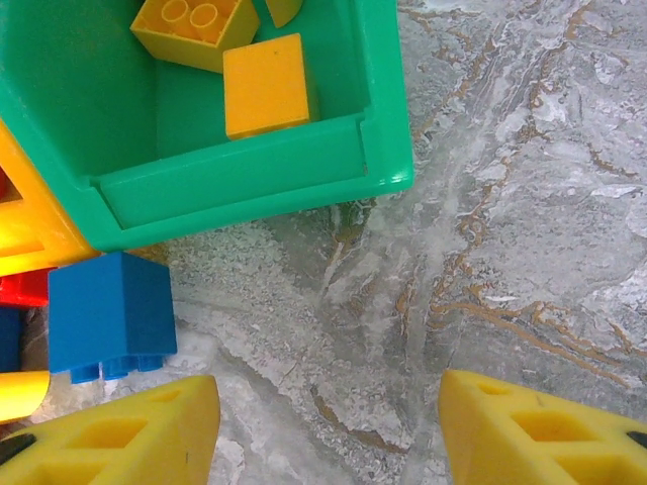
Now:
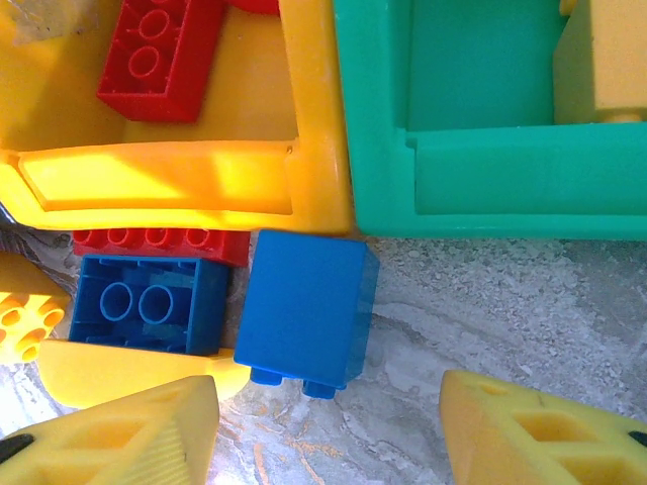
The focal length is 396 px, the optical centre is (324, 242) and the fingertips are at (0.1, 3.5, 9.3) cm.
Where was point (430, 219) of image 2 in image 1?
[134, 231]
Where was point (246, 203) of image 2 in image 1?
[9, 250]
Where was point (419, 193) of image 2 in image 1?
[119, 214]
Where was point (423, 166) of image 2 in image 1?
[113, 196]
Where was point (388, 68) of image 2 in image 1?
[50, 143]
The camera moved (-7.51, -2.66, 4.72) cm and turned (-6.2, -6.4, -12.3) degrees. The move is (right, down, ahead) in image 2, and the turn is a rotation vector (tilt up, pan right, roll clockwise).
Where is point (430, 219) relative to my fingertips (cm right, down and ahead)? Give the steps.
Same point in image 1: (134, 231)
Lens distortion: small
With the camera's turn undone = (134, 231) rotated by (6.2, 6.4, 12.3) degrees = (194, 155)
Disparity in x = 194 - 430 = -236 px
Pixels from centre = 194 - 324 = -130 px
Depth = (focal length * move right - pixels from centre * move ahead) / disparity = (396 * (-7.51) - (-130) * 4.72) / (-236) = (-2973.96 - (-613.6)) / (-236) = -2360.36 / (-236) = 10.0 cm
Right of the camera = (x - centre x) * depth / focal length = (430 - 324) * 10.0 / 396 = 2.7 cm
Down from the camera = (y - centre y) * depth / focal length = (219 - 242) * 10.0 / 396 = -0.6 cm
Offset = (right, down, depth) - fingertips = (2.7, -0.6, 10.0) - (0.1, 3.5, 9.3) = (2.6, -4.1, 0.7) cm
Would the fingertips close on that exact spot? no
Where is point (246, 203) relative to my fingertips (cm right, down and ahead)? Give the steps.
Same point in image 1: (9, 250)
Lens distortion: small
With the camera's turn undone = (9, 250) rotated by (6.2, 6.4, 12.3) degrees = (82, 150)
Disparity in x = 82 - 246 = -164 px
Pixels from centre = 82 - 324 = -242 px
Depth = (focal length * move right - pixels from centre * move ahead) / disparity = (396 * (-7.51) - (-242) * 4.72) / (-164) = (-2973.96 - (-1142.24)) / (-164) = -1831.72 / (-164) = 11.2 cm
Right of the camera = (x - centre x) * depth / focal length = (246 - 324) * 11.2 / 396 = -2.2 cm
Down from the camera = (y - centre y) * depth / focal length = (203 - 242) * 11.2 / 396 = -1.1 cm
Offset = (right, down, depth) - fingertips = (-2.2, -1.1, 11.2) - (0.1, 3.5, 9.3) = (-2.3, -4.6, 1.9) cm
Would the fingertips close on that exact spot? no
